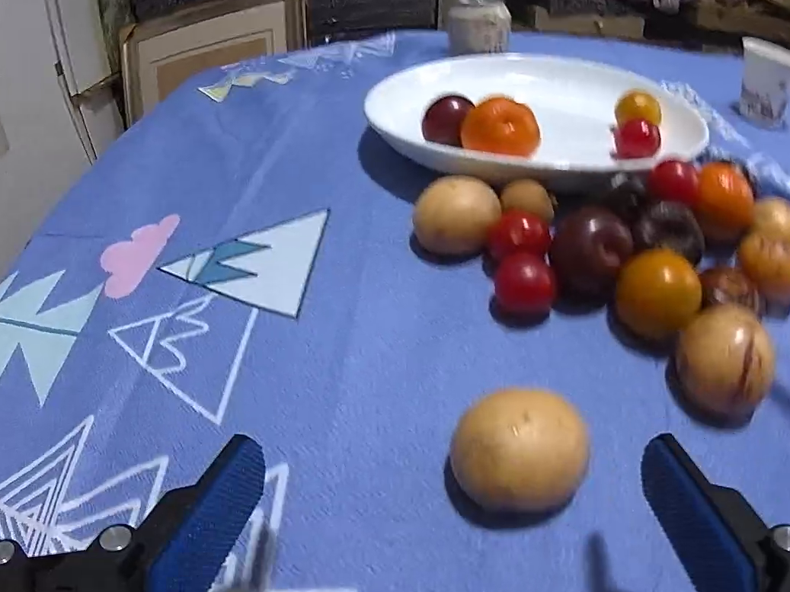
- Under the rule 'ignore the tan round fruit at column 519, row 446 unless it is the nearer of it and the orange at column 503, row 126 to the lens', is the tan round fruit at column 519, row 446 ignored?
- No.
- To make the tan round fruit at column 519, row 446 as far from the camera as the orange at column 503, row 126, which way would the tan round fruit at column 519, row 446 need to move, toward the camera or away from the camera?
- Away from the camera.
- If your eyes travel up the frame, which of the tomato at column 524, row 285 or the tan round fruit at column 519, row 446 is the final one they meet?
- The tomato.
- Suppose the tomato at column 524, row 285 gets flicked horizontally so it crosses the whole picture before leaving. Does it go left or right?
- Left.
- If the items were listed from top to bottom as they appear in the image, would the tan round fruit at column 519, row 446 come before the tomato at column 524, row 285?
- No.
